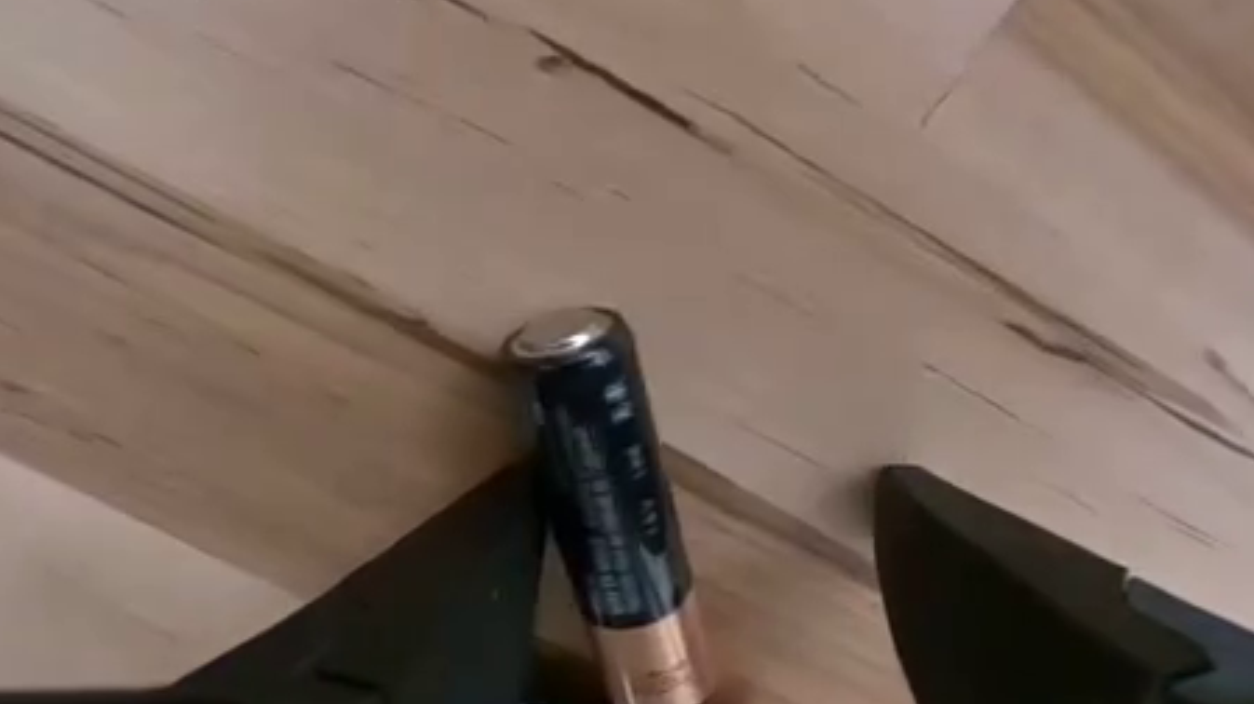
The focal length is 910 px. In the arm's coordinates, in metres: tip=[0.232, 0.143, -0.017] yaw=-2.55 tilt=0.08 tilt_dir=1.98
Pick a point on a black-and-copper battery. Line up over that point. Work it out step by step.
Black-and-copper battery: at (615, 515)
Where the gripper would land: (722, 500)
Error right in the picture ≈ -0.013 m
Error up in the picture ≈ 0.008 m
Picture right, in the arm's axes = (cos(yaw), sin(yaw)) = (cos(-2.55), sin(-2.55)) = (-0.830, -0.558)
Picture up, in the arm's axes = (-sin(yaw), cos(yaw)) = (0.558, -0.830)
Move = error right × picture right + error up × picture up = -0.013 × (-0.830, -0.558) + 0.008 × (0.558, -0.830) = (0.015, 0.001) m
New position = tip + move = (0.232, 0.143) + (0.015, 0.001) = (0.247, 0.144) m
Length of the move = √(0.015² + 0.001²) = 0.015 m
Lined up before the move (within 0.02 m)? 0.015 < 0.02, so yes
